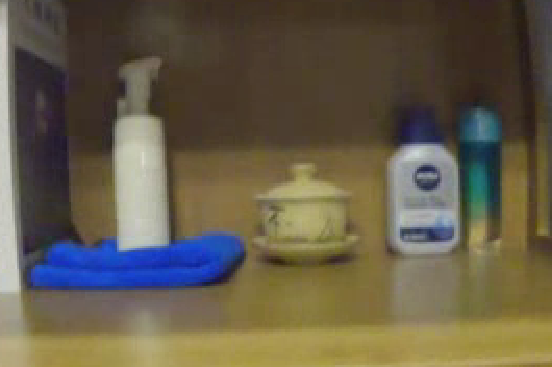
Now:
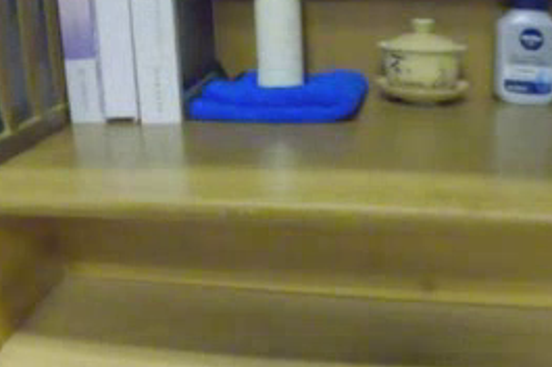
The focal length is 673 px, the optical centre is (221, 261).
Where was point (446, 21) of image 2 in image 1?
[330, 166]
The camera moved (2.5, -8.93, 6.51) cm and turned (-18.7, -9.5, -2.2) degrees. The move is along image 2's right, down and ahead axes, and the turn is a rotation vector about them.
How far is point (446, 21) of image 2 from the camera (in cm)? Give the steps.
Same point in image 1: (330, 166)
Lens distortion: too large to triangulate
Estimated depth ≈ 59.9 cm
